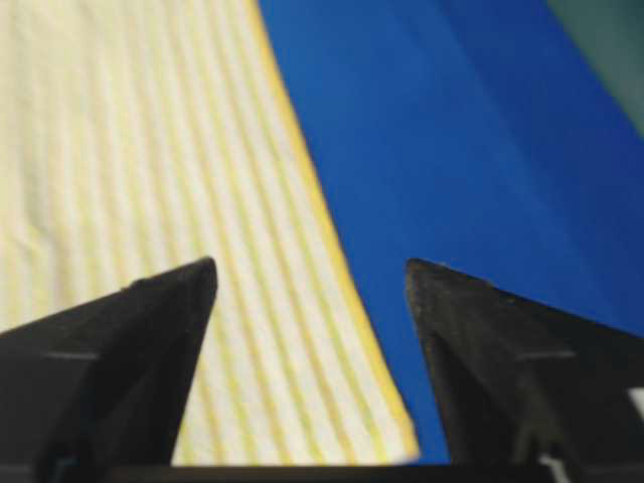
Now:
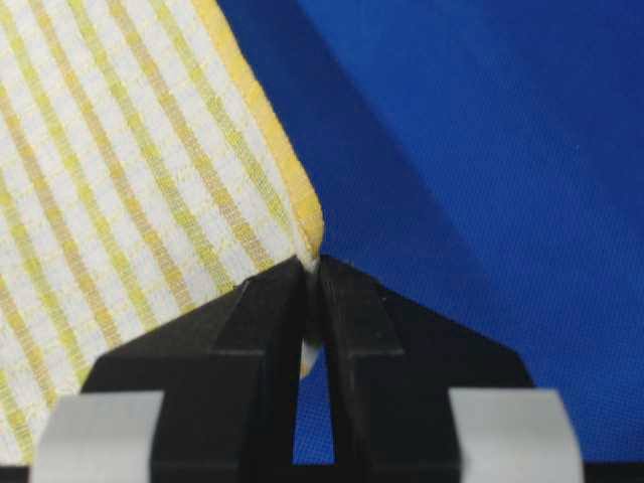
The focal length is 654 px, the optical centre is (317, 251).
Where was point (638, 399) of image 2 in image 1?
out of view
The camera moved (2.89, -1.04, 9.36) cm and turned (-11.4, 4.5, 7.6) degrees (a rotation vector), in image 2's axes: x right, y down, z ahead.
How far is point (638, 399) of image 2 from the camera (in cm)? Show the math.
Match in image 1: out of view, so can't triangulate
Depth ≈ 20.1 cm
